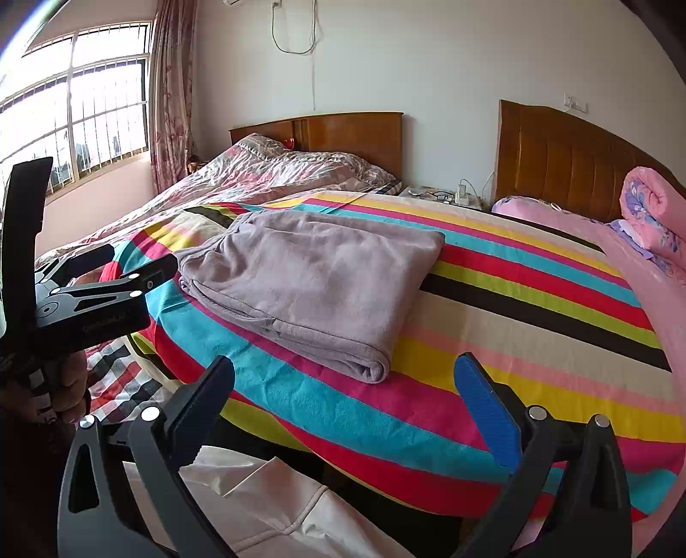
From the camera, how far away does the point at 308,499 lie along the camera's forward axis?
0.207m

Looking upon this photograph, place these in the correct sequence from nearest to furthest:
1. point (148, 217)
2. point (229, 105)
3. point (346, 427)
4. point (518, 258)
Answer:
point (346, 427) < point (518, 258) < point (148, 217) < point (229, 105)

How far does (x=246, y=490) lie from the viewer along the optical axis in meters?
0.195

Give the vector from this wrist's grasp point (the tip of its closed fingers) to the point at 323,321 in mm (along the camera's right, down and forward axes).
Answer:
(-20, -3, 103)

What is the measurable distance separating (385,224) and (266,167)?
148.3 centimetres

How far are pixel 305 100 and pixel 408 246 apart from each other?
1.856 meters

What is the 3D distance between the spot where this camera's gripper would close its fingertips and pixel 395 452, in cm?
11.5

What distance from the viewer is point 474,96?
1.158m

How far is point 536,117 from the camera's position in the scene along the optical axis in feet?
3.218

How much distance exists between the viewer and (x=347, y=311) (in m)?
0.244

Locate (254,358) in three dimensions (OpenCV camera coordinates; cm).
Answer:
(-9.1, 7.4, 24.9)

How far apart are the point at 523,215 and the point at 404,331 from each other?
100.3cm

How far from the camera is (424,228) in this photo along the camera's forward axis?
0.492 metres

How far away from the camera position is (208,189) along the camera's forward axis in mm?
1461

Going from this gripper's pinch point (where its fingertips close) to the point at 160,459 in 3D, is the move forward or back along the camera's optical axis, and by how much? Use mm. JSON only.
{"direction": "back", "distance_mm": 86}

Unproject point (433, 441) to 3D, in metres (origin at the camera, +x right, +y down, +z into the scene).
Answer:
(0.069, 0.123, 0.172)

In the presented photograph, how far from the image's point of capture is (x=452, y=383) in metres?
0.214

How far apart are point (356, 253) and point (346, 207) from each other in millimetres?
314

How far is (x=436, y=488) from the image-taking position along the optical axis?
0.552 ft

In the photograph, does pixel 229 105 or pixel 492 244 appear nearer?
pixel 492 244

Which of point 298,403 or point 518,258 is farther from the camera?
point 518,258

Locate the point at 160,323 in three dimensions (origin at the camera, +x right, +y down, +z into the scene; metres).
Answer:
(-0.246, 0.053, 0.288)

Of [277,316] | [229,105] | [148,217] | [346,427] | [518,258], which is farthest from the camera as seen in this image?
[229,105]

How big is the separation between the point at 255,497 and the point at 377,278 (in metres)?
0.269

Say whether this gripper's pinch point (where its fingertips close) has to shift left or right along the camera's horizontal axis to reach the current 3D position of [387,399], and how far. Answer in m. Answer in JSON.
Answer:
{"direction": "right", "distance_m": 0.035}

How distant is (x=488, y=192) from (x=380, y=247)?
1.507 m

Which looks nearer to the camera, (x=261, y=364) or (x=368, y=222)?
(x=261, y=364)
